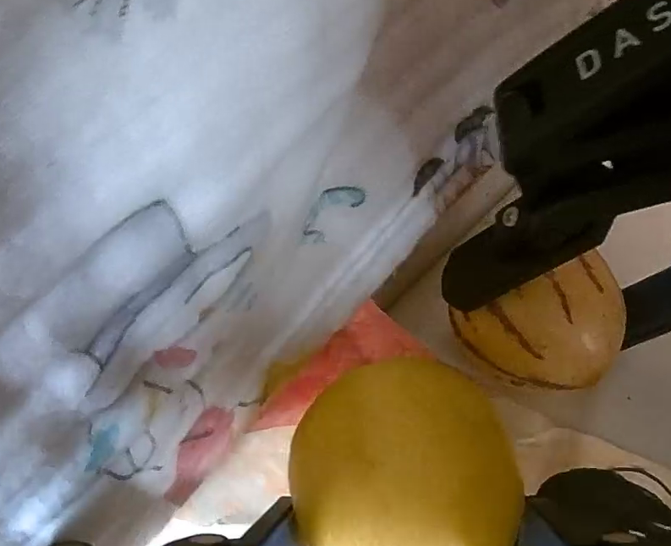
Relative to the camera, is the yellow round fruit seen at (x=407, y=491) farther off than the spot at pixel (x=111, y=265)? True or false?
True.
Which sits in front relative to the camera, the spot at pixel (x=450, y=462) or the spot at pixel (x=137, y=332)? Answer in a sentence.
The nearer one is the spot at pixel (x=137, y=332).
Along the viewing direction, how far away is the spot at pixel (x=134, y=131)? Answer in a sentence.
It's roughly 71 mm from the lens.
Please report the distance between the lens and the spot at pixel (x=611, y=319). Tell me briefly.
Looks like 163 mm.
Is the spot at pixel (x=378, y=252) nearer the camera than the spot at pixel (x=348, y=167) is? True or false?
False.
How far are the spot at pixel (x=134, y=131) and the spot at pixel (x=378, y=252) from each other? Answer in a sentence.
The distance is about 87 mm.
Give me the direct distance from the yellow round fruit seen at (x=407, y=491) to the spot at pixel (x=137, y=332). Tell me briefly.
approx 61 mm
